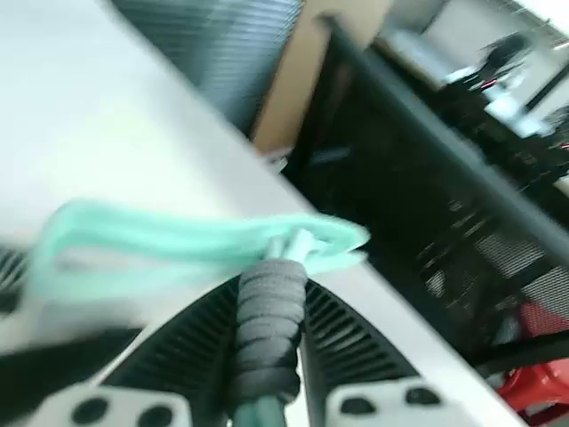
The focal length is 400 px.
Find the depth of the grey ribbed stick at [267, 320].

10.7 centimetres.

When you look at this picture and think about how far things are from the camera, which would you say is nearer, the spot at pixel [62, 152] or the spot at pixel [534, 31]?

The spot at pixel [62, 152].

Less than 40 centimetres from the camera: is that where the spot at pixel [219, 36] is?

No.

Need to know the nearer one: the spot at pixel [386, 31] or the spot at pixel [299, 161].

The spot at pixel [299, 161].

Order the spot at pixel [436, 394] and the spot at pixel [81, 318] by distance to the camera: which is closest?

The spot at pixel [436, 394].

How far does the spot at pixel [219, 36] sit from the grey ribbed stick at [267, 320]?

94.8 centimetres.

